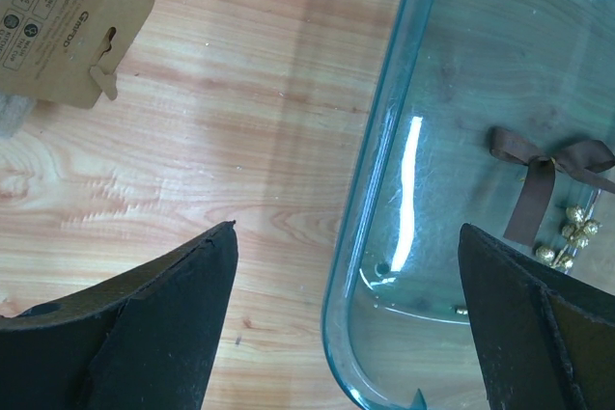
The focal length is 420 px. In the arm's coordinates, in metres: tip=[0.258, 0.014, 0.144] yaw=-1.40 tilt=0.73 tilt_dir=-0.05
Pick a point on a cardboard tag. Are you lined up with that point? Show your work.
Cardboard tag: at (42, 12)
Where the gripper would land if it went straight down: (305, 171)
Offset right in the picture ≈ -0.122 m
Offset up in the picture ≈ 0.082 m
Picture right, in the arm's axes = (cos(yaw), sin(yaw)) = (cos(-1.40), sin(-1.40)) = (0.170, -0.985)
Picture up, in the arm's axes = (-sin(yaw), cos(yaw)) = (0.985, 0.170)
Move = offset right * picture right + offset up * picture up = -0.122 * (0.170, -0.985) + 0.082 * (0.985, 0.170) = (0.060, 0.134) m
Goal = tip + move = (0.258, 0.014) + (0.060, 0.134) = (0.318, 0.148) m
Length of the move = sqrt(0.060^2 + 0.134^2) = 0.147 m
Lined up (within 0.02 m)? 0.147 >= 0.02, so no
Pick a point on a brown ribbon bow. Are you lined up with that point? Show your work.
Brown ribbon bow: at (582, 159)
Where the gripper would land if it went straight down: (305, 171)
Offset right in the picture ≈ 0.202 m
Offset up in the picture ≈ 0.009 m
Picture right, in the arm's axes = (cos(yaw), sin(yaw)) = (cos(-1.40), sin(-1.40)) = (0.170, -0.985)
Picture up, in the arm's axes = (-sin(yaw), cos(yaw)) = (0.985, 0.170)
Move = offset right * picture right + offset up * picture up = 0.202 * (0.170, -0.985) + 0.009 * (0.985, 0.170) = (0.043, -0.197) m
Goal = tip + move = (0.258, 0.014) + (0.043, -0.197) = (0.301, -0.183) m
Length of the move = sqrt(0.043^2 + (-0.197)^2) = 0.202 m
Lined up (within 0.02 m)? 0.202 >= 0.02, so no
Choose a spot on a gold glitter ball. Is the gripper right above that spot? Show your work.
Gold glitter ball: at (573, 211)
Where the gripper would land if it went straight down: (305, 171)
Offset right in the picture ≈ 0.204 m
Offset up in the picture ≈ -0.032 m
Picture right, in the arm's axes = (cos(yaw), sin(yaw)) = (cos(-1.40), sin(-1.40)) = (0.170, -0.985)
Picture up, in the arm's axes = (-sin(yaw), cos(yaw)) = (0.985, 0.170)
Move = offset right * picture right + offset up * picture up = 0.204 * (0.170, -0.985) + (-0.032) * (0.985, 0.170) = (0.003, -0.206) m
Goal = tip + move = (0.258, 0.014) + (0.003, -0.206) = (0.261, -0.192) m
Length of the move = sqrt(0.003^2 + (-0.206)^2) = 0.206 m
Lined up (within 0.02 m)? 0.206 >= 0.02, so no
